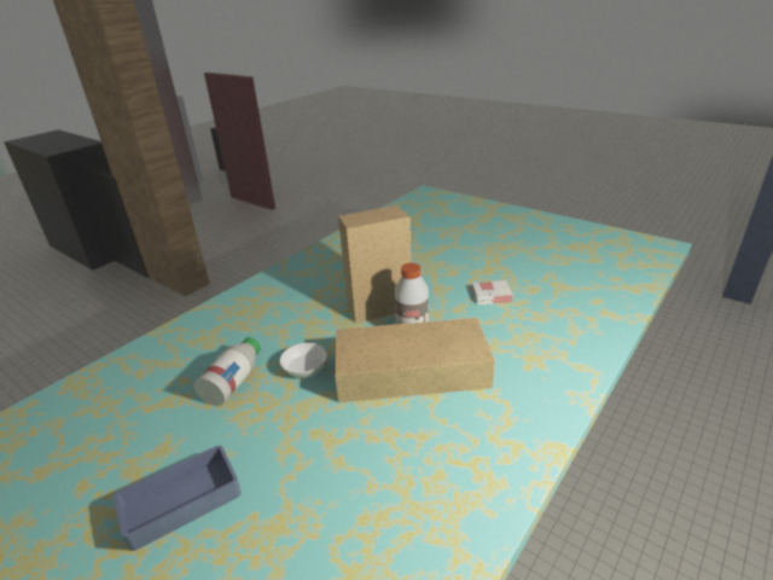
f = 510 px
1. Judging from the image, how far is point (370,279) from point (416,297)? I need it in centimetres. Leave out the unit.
10.1
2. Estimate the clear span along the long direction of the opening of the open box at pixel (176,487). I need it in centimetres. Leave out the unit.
11.6
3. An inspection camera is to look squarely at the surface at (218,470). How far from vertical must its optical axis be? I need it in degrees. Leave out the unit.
1
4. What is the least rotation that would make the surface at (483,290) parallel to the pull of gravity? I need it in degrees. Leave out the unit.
89
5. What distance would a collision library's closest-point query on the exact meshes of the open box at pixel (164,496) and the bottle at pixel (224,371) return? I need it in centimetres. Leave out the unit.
8.8
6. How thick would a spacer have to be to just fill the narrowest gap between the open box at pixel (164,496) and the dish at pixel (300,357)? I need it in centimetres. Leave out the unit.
15.1
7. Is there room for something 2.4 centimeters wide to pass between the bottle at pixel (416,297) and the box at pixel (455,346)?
no
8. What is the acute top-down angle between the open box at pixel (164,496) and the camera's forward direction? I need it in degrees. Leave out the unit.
59
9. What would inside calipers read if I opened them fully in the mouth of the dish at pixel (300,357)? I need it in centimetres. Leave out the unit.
6.7
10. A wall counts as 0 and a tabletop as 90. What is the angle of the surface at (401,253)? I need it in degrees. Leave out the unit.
0
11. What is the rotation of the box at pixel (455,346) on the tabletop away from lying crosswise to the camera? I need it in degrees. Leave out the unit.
5
